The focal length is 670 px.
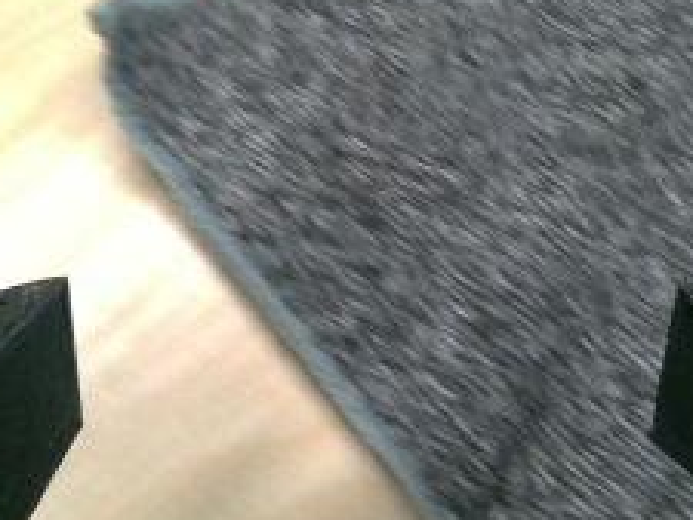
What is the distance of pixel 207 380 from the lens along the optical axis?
0.137 metres

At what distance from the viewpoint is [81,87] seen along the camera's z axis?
6.59 inches

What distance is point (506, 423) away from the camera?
14.1 cm

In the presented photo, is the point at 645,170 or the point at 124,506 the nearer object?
the point at 124,506

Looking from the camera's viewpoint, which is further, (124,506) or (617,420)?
(617,420)

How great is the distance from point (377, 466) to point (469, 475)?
1.9cm

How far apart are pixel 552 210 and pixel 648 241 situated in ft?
0.079

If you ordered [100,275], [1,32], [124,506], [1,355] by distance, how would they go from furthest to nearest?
[1,32]
[100,275]
[124,506]
[1,355]

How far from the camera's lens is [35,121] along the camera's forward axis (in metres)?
0.161

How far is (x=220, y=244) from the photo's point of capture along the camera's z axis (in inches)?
5.91

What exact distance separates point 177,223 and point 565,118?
10.6 cm

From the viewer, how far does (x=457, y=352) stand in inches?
5.80

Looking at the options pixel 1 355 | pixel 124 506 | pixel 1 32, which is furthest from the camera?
pixel 1 32

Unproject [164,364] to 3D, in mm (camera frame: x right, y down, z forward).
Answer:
(-38, 22, 138)

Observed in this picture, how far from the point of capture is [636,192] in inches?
6.85

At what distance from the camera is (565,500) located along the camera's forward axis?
0.446ft

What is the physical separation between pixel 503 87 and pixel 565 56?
2.3 centimetres

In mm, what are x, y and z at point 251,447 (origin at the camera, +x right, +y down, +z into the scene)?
(-19, 38, 132)

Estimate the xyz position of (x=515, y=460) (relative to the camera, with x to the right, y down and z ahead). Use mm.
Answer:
(35, 41, 138)

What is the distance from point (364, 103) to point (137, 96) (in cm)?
5.7

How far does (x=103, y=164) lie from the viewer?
15.8 centimetres

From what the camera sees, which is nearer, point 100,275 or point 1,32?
point 100,275
